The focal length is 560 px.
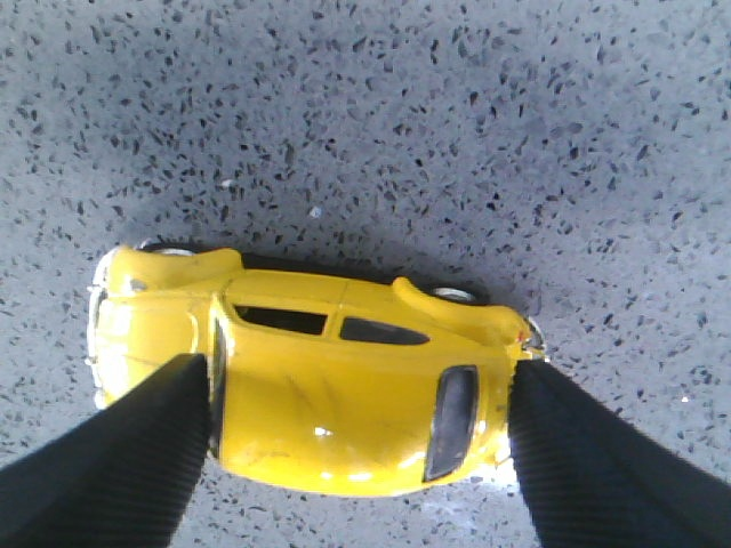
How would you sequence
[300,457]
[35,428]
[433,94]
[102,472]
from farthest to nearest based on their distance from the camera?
1. [35,428]
2. [433,94]
3. [300,457]
4. [102,472]

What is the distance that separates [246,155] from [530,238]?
0.074 metres

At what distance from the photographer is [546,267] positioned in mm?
143

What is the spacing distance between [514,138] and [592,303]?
4.6 cm

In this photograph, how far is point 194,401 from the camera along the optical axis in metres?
0.108

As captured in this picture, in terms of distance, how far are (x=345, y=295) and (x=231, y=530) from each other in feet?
0.292

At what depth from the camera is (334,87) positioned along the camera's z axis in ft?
0.449

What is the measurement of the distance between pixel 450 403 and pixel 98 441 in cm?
6.6

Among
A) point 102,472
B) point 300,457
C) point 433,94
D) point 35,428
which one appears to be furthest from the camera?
point 35,428

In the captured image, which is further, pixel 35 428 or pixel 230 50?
pixel 35 428

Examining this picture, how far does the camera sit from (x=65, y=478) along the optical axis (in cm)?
7.0

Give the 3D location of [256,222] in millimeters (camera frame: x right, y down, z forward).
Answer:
(-27, -10, 146)

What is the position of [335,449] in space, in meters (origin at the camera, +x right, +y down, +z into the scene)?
(-0.005, 0.037, 0.112)

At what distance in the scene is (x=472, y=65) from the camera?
0.438 feet

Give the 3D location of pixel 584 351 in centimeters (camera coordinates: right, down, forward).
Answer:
(5.8, 2.3, 14.7)

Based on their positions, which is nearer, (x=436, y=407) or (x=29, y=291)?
(x=436, y=407)

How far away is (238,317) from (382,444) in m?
0.039

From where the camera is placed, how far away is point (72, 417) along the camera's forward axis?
6.38 inches

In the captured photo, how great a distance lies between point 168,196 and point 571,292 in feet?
0.349

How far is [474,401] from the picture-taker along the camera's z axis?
117mm

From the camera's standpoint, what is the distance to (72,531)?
0.067m

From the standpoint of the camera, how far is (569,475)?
8.8 cm

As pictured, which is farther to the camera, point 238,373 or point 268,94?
point 268,94
